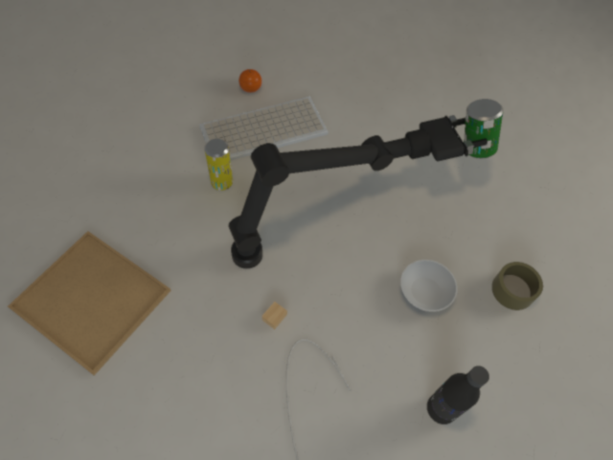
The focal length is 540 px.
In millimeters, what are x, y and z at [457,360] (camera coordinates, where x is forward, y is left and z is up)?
(1086, -305, -264)

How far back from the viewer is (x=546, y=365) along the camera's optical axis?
42.86 inches

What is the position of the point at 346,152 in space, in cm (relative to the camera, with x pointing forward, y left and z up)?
(106.0, -7.8, 15.2)

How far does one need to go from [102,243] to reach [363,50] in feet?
2.942

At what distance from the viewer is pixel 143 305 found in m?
1.117

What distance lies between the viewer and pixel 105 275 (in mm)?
1148

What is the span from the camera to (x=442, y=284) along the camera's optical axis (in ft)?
3.812

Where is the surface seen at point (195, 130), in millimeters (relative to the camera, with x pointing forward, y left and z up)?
(1366, 281, 252)

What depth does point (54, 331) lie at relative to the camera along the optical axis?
1.082 m

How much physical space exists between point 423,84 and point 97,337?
1047mm

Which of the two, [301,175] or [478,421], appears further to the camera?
[301,175]

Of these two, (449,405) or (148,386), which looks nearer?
(449,405)

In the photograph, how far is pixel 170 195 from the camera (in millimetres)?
1264

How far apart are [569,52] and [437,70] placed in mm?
413

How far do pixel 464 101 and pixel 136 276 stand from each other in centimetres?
96.0

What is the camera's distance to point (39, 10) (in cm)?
157.7

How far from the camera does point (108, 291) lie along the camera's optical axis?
3.706 ft

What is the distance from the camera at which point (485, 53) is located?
61.32 inches

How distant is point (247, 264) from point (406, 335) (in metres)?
0.365

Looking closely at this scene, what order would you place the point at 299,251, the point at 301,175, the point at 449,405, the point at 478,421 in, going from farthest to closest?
the point at 301,175
the point at 299,251
the point at 478,421
the point at 449,405

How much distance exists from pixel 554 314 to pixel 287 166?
0.663m

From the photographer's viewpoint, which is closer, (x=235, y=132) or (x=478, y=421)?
(x=478, y=421)

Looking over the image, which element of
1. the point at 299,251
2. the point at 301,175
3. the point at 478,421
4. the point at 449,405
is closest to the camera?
the point at 449,405
